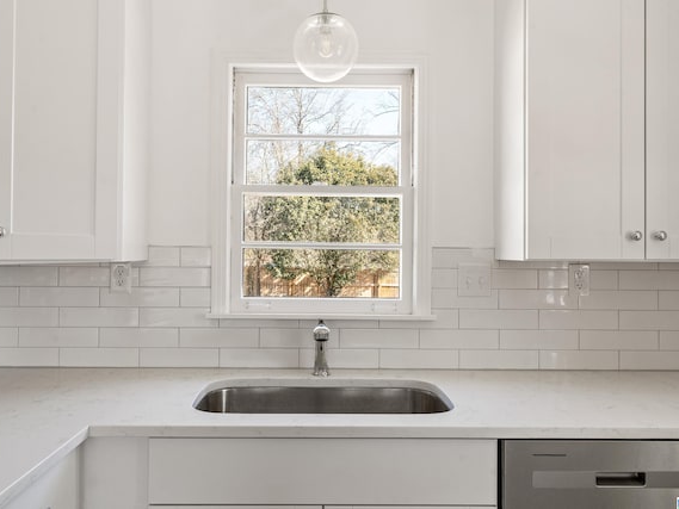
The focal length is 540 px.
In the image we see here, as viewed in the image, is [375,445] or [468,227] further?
[468,227]

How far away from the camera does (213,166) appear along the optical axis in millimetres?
2109

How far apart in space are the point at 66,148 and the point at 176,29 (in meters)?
0.75

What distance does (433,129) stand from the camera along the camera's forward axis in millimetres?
2145

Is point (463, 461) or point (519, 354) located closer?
point (463, 461)

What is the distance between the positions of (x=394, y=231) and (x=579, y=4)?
1032 millimetres

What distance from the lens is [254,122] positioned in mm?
2228

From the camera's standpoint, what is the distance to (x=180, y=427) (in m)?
1.41

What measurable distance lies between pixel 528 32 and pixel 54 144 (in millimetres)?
1584

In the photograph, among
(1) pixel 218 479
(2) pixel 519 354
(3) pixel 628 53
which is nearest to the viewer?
(1) pixel 218 479

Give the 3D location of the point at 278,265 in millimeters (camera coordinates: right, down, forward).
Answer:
(-253, 44, 2221)

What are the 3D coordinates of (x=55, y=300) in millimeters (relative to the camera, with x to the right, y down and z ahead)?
(-1115, 183, 2079)

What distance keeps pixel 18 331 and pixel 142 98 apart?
104 centimetres

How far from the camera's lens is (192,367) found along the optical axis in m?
2.11

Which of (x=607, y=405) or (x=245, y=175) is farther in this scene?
(x=245, y=175)

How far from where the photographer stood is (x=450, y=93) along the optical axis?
2149mm

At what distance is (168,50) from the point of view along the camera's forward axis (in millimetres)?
2110

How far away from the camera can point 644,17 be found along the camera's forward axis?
6.01ft

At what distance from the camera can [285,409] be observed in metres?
1.99

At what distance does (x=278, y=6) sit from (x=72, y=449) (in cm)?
174

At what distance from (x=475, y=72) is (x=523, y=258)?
80 cm

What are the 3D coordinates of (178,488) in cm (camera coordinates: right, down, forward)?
(-43, 63, 143)

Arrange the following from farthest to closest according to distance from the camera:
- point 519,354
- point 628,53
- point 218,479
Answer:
point 519,354 → point 628,53 → point 218,479
